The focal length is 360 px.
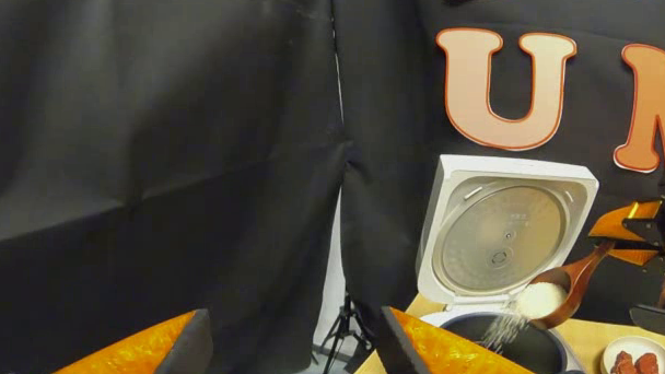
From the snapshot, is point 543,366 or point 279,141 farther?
point 279,141

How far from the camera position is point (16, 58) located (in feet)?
0.909

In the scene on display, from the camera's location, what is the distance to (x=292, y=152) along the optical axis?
82.3cm

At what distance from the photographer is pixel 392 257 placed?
1.045m

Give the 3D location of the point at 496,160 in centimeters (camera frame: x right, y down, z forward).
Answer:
(20.6, -3.6, 40.3)

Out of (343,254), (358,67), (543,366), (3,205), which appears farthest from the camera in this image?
(343,254)

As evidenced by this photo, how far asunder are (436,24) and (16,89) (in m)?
0.890

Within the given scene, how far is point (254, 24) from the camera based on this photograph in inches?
24.64

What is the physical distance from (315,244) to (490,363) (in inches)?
36.45

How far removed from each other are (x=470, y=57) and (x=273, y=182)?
1.906 feet

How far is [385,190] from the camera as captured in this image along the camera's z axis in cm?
100.2

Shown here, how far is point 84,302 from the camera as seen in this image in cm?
41.5

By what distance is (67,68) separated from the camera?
34.4cm

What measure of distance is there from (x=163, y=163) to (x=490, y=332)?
60.8cm

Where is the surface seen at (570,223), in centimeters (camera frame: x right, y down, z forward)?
(33.8, 6.1, 40.9)

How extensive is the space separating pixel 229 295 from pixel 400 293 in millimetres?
576

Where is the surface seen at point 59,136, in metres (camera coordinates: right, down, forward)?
(-0.357, -0.074, 0.354)

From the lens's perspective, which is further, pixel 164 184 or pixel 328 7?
pixel 328 7

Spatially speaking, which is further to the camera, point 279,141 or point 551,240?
point 279,141

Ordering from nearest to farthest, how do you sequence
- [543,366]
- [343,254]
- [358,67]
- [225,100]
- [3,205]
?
[3,205] → [543,366] → [225,100] → [358,67] → [343,254]

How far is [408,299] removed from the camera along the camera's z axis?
1.058 m

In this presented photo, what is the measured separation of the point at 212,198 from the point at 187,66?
0.912 feet

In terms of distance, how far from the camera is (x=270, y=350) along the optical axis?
1.045 meters
